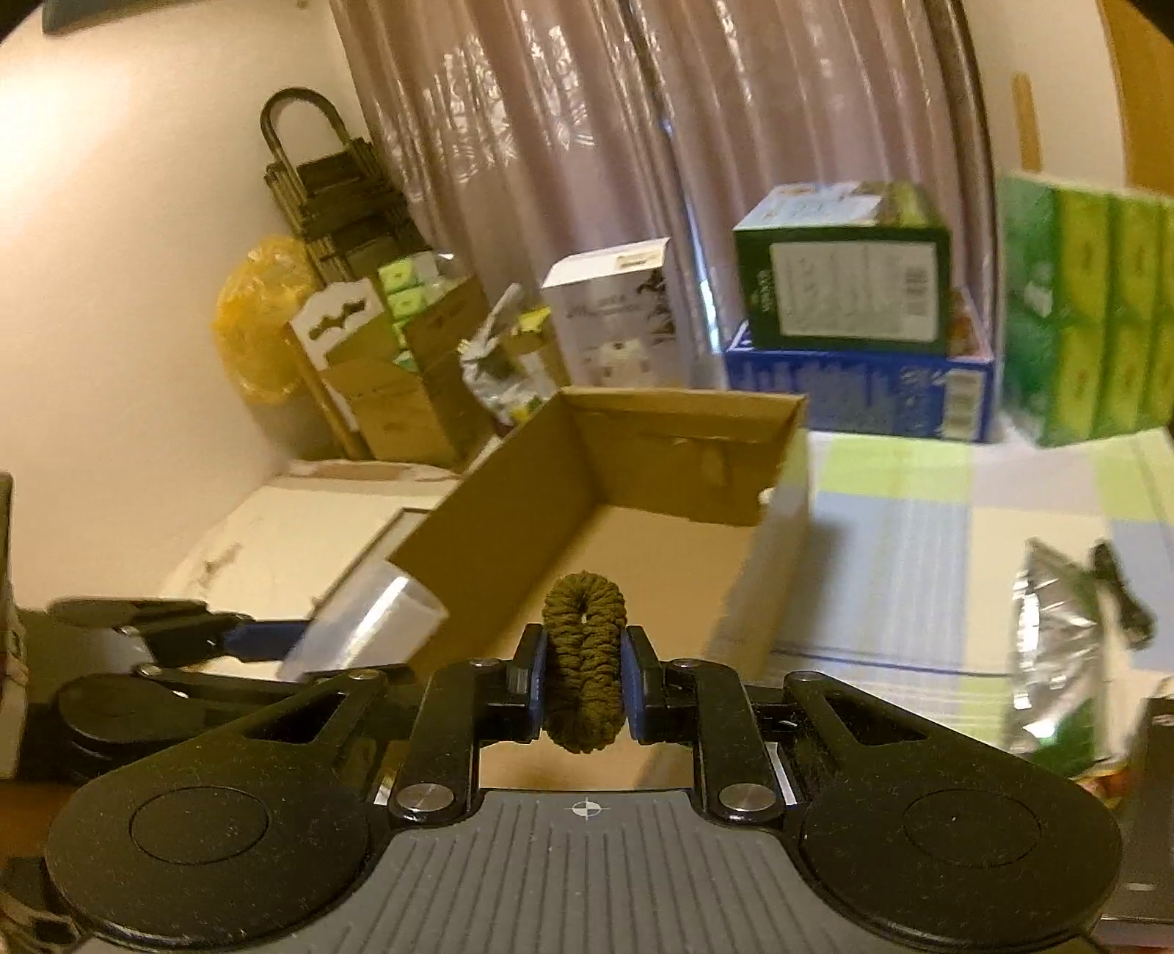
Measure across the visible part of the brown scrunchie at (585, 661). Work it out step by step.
Real span ≈ 4.6 cm
Edges: (584, 571), (584, 754)
Span in pixels = 754 - 571 = 183 px
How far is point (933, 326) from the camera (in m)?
0.403
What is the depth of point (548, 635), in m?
0.126
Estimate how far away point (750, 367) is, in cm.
52.6
